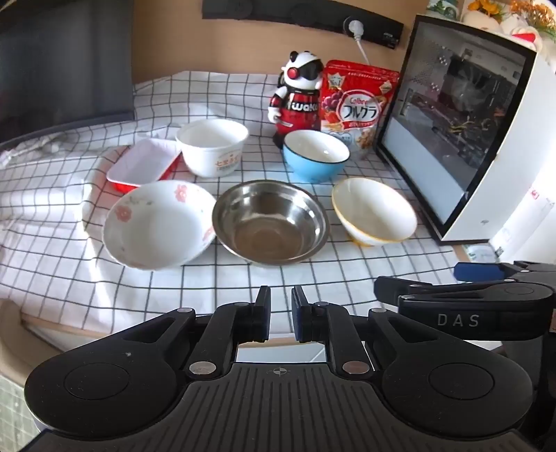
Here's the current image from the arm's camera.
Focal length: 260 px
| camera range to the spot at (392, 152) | 63 cm |
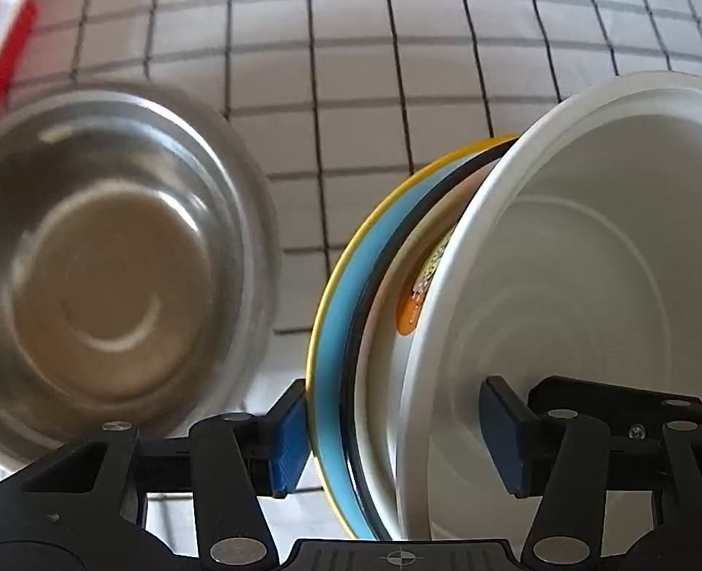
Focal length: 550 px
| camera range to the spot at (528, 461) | 10 cm |
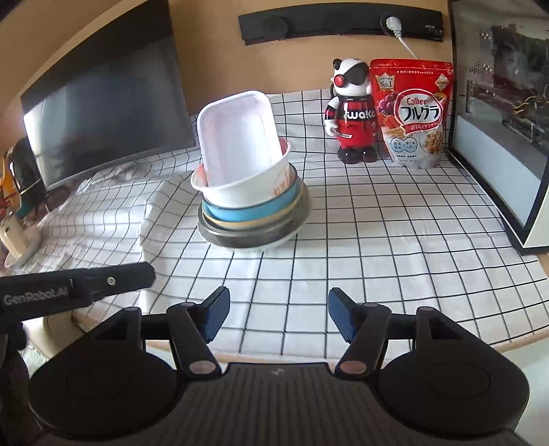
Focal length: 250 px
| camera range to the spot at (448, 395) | 4 cm |
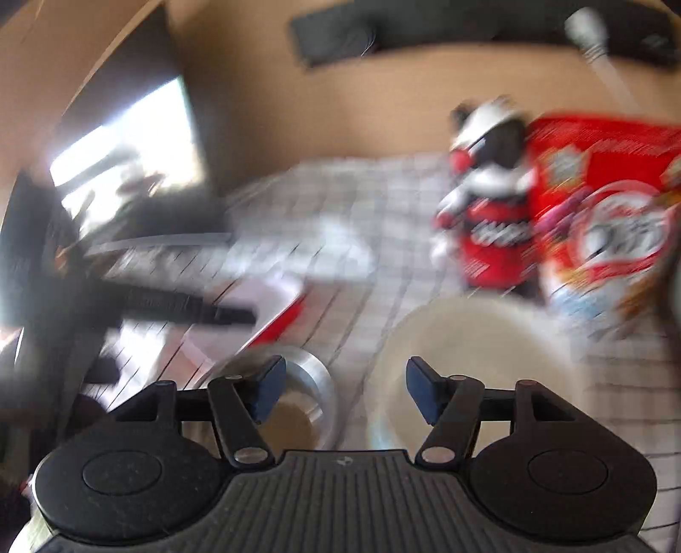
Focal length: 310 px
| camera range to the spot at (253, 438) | 6 cm |
